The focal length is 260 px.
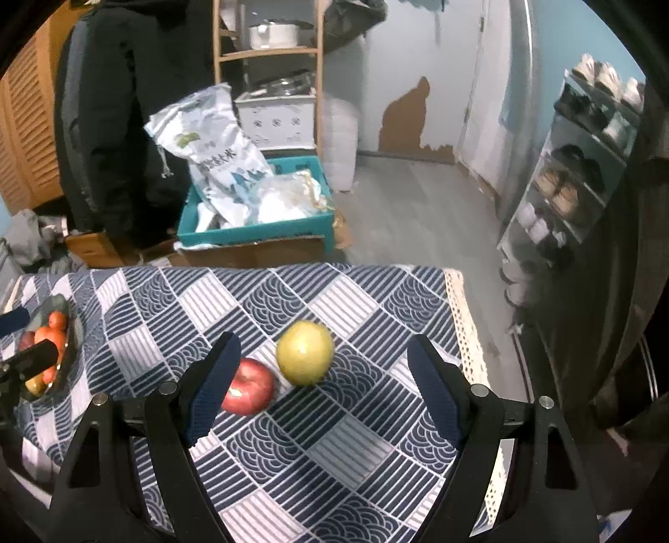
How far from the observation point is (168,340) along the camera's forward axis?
326mm

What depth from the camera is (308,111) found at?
604 millimetres

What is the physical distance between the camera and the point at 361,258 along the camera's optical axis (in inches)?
37.30

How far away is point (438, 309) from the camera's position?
1.159 ft

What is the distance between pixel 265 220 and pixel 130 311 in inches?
13.10

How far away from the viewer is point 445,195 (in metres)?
1.264

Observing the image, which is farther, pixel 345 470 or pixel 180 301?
pixel 180 301

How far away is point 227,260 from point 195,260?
78mm

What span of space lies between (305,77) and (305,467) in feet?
2.994

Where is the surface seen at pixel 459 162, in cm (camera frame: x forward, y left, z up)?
(149.9, -94.0, 74.9)

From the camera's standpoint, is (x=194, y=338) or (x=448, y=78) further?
(x=448, y=78)

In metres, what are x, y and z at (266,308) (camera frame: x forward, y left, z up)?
(0.367, 0.083, -0.056)

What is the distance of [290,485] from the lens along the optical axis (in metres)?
0.213

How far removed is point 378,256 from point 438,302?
0.605 meters

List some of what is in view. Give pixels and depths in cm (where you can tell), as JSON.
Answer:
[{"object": "bowl", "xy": [70, 333]}, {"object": "red apple", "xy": [251, 391], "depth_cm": 24.3}]

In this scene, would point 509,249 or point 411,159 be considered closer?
point 509,249

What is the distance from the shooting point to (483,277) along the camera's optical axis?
0.892 m

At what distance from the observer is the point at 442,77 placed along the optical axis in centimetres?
109.3
